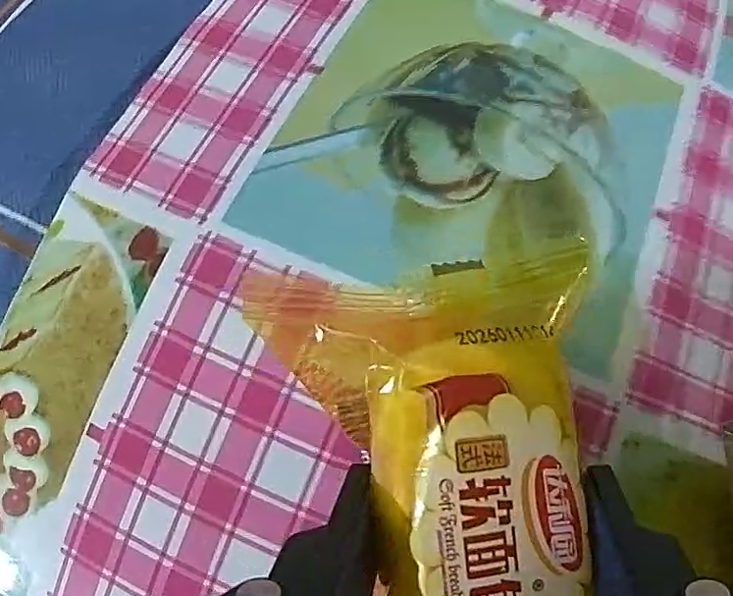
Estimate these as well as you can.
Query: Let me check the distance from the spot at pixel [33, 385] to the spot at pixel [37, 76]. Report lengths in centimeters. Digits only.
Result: 11.0
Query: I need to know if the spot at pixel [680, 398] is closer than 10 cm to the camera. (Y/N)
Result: N
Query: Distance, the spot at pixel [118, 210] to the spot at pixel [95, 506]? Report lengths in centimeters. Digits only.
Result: 8.1
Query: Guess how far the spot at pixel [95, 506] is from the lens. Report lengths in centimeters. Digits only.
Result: 13.9
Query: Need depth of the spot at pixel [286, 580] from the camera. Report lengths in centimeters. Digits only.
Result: 8.2
